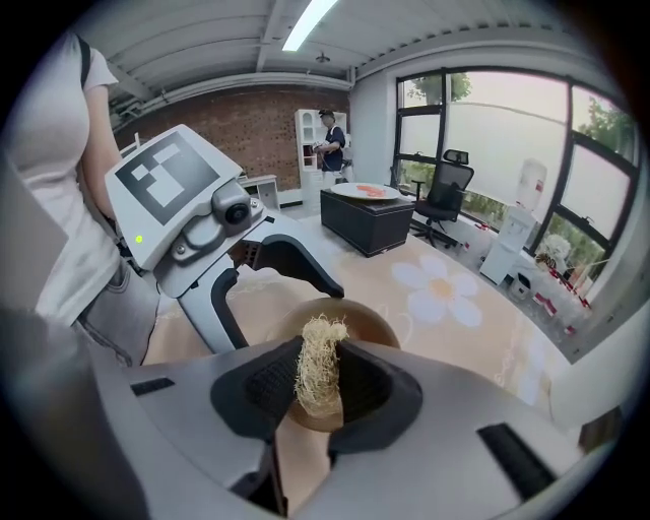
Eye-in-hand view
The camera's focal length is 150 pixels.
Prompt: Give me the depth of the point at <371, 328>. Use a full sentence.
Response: Relative to the camera, the point at <371, 328> sits at a depth of 13.9 cm.

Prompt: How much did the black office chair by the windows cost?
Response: Can't tell from the photo.

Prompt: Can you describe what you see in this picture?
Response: My gripper holds a pale yellow, stringy clump above a round tan object on a floral-covered table, with another gripper nearby, a plate on a black box, two people, and a room with large windows and a brick wall.

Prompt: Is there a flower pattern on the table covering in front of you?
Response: Yes, the table covering has a large pale flower on it.

